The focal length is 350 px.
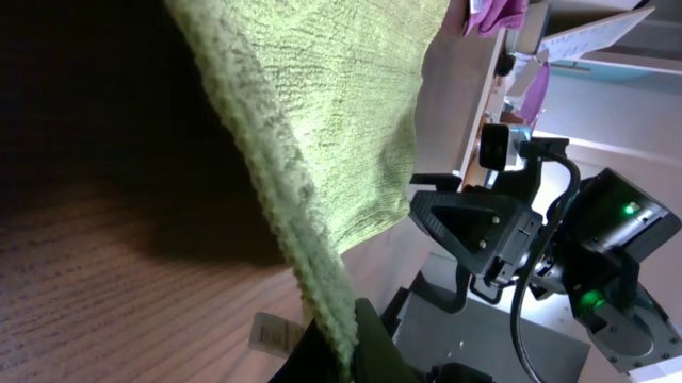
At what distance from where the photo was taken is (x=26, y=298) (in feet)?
0.259

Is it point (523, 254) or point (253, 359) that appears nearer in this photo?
point (253, 359)

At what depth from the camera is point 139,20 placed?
0.083 meters

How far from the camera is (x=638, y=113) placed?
8.127ft

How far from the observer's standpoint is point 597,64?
2.116m

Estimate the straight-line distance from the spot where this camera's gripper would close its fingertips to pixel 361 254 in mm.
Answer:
240

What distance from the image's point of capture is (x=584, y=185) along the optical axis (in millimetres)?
303

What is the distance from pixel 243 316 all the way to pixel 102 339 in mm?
75

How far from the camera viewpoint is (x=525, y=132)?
0.946 ft

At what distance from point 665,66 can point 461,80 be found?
217.0cm

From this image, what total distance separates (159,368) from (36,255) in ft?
0.229

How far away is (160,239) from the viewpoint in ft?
0.358

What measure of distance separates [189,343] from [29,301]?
69mm

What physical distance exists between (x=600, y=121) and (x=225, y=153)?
3204mm

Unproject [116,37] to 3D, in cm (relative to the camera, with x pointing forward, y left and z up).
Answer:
(8.0, 5.3, 3.6)

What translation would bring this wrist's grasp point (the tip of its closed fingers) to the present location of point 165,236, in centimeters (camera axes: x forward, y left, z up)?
(1.6, 5.6, 1.9)

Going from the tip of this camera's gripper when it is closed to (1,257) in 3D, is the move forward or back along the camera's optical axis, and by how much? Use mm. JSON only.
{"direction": "back", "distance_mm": 23}

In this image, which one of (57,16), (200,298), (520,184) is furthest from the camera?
(520,184)

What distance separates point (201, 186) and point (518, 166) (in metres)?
0.261

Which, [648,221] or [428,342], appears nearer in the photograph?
[648,221]

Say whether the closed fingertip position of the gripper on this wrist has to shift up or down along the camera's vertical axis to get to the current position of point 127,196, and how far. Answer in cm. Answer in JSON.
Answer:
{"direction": "up", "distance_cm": 3.3}

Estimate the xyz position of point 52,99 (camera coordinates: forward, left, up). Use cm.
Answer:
(7.2, 6.1, 2.0)

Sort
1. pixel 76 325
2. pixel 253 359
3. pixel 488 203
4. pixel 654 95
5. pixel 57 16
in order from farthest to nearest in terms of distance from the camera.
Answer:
pixel 654 95
pixel 488 203
pixel 253 359
pixel 76 325
pixel 57 16

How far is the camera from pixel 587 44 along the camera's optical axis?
152.6 centimetres

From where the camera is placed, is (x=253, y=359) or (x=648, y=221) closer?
(x=253, y=359)

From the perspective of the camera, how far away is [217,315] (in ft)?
0.493

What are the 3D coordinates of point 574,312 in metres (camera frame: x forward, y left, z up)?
(0.302, -0.204, -0.106)
